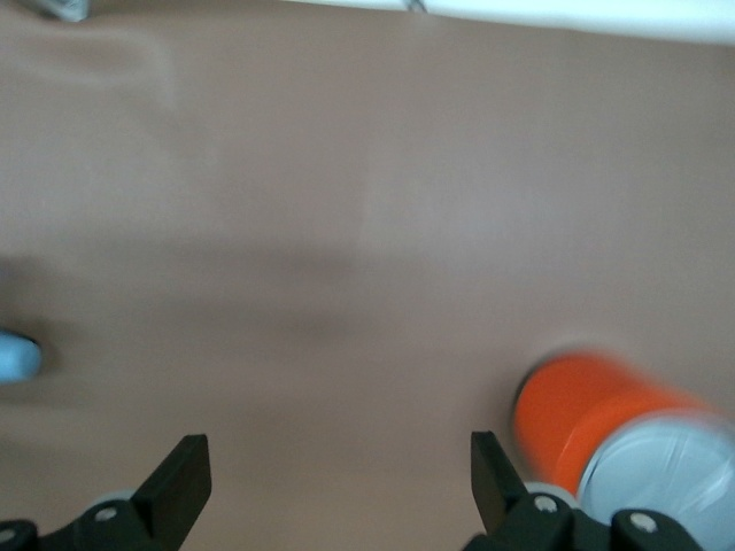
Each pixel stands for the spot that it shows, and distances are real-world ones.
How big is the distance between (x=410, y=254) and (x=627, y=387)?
0.30 metres

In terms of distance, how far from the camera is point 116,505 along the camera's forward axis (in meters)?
0.11

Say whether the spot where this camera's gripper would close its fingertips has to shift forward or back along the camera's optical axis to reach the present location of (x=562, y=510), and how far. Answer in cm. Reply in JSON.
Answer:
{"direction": "back", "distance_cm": 6.1}

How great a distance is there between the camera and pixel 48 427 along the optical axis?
0.68 m

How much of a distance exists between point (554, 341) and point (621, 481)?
0.718 feet

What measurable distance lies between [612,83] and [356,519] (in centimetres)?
70.1

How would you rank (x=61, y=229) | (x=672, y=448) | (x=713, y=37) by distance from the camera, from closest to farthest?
(x=672, y=448) → (x=713, y=37) → (x=61, y=229)

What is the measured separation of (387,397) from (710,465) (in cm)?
36.8

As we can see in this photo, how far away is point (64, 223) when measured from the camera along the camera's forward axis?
0.64 metres

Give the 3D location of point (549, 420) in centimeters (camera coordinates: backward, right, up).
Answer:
(-50.1, 20.3, -16.3)

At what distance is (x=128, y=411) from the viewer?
2.193 ft

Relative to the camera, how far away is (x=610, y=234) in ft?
1.92

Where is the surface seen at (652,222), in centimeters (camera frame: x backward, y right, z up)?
(-57.8, 37.1, 7.2)

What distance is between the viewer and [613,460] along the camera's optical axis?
41.3 centimetres

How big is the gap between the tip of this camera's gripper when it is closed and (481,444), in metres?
0.05

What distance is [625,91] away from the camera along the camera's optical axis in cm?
56.1

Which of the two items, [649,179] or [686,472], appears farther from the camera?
[649,179]

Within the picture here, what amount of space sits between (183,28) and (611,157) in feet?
1.95

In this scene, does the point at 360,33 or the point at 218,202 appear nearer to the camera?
the point at 360,33

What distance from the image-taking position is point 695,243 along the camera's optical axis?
0.58 meters

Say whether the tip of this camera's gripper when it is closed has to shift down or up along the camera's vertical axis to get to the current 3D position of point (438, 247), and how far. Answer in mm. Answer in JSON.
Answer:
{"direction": "up", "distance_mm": 100}

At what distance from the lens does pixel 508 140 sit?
58.0cm

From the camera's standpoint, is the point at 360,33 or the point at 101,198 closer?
the point at 360,33

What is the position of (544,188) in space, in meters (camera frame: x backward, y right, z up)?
(-0.584, 0.230, 0.117)

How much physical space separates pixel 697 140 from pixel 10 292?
98.2 cm

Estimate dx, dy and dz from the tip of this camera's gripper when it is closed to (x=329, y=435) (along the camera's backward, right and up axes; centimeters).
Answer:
(-48.5, -5.0, -17.2)

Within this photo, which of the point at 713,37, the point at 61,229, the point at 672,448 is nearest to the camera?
the point at 672,448
